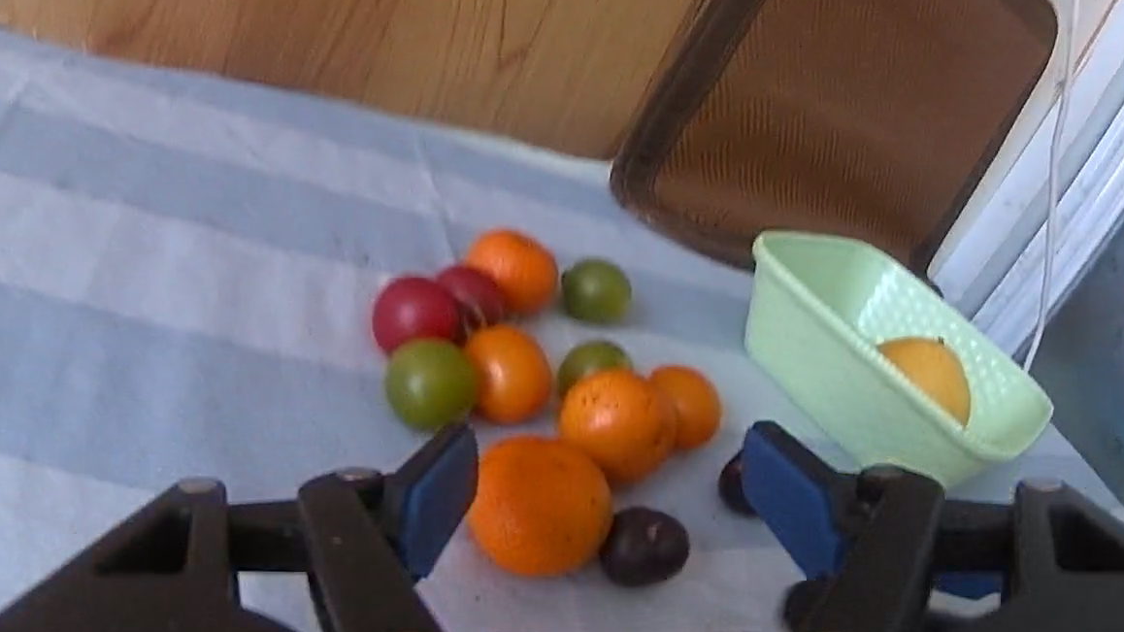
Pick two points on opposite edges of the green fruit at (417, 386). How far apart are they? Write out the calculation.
Real size ≈ 2.7 cm
Edges: (388, 398), (471, 365)
Size in the image = sqrt((471 - 388)^2 + (398 - 365)^2) = 89 px
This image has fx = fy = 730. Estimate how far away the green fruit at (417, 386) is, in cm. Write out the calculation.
Distance = focal length * real size / size in the image = 730 * 2.7 / 89 = 22.1 cm
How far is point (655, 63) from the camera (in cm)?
47.5
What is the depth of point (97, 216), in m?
0.21
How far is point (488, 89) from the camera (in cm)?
44.7
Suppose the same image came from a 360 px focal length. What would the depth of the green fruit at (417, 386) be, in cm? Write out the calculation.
Distance = focal length * real size / size in the image = 360 * 2.7 / 89 = 10.9 cm
